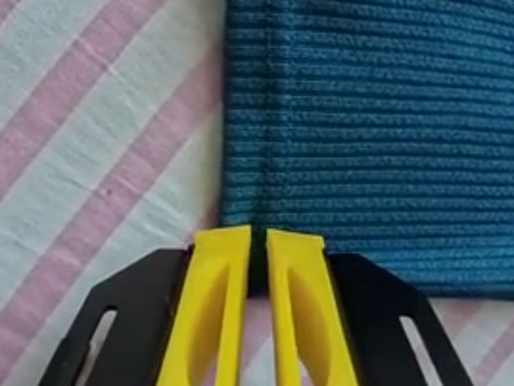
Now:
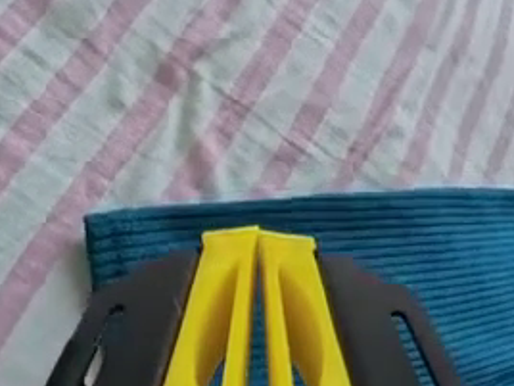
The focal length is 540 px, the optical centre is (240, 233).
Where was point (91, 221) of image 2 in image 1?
out of view
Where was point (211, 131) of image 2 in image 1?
out of view
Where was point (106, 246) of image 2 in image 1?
out of view
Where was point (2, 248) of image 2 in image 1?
out of view
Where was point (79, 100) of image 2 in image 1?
out of view
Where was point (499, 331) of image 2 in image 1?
out of view
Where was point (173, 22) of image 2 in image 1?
out of view
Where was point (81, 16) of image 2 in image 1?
out of view
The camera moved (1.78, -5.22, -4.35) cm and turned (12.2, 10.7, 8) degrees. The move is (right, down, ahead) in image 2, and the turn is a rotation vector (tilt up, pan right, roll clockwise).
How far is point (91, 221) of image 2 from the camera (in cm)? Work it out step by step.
Match in image 1: out of view, so can't triangulate
Depth by eye ≈ 21.1 cm
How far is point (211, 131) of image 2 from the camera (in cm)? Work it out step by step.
Match in image 1: out of view, so can't triangulate
Depth by eye ≈ 24.2 cm
